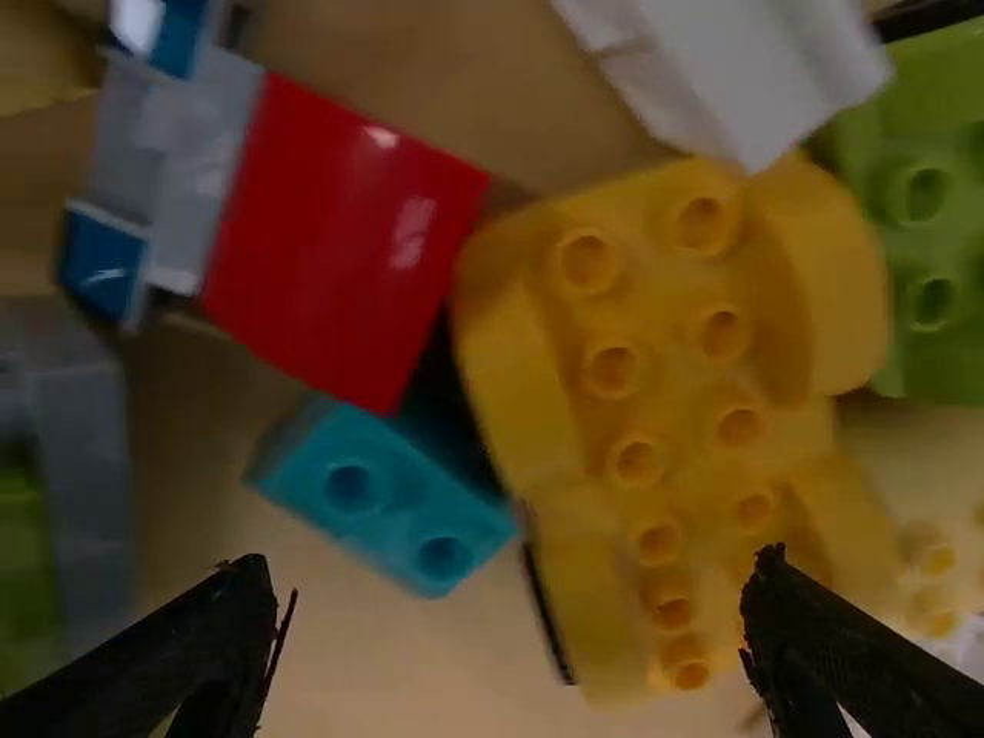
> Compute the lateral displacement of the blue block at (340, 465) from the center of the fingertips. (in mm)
left by 24mm
